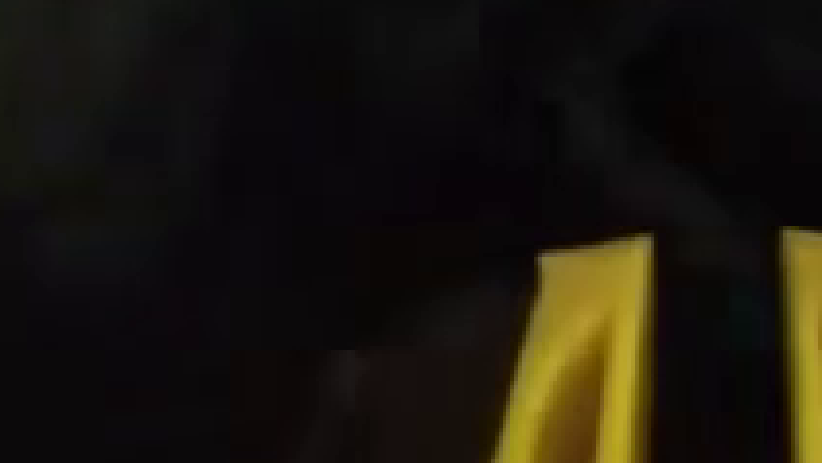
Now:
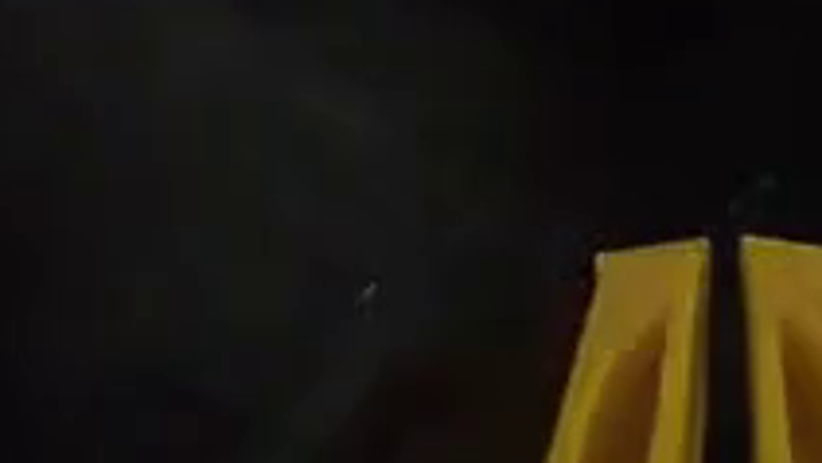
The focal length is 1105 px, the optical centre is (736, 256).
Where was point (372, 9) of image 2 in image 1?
out of view
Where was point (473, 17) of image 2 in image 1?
out of view
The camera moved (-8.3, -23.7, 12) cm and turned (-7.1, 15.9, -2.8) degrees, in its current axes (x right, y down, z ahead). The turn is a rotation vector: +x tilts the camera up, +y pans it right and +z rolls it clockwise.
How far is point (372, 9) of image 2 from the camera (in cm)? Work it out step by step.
Match in image 1: out of view, so can't triangulate
Depth by eye ≈ 27.6 cm
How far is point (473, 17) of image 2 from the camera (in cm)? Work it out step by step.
Match in image 1: out of view, so can't triangulate
Depth by eye ≈ 27.8 cm
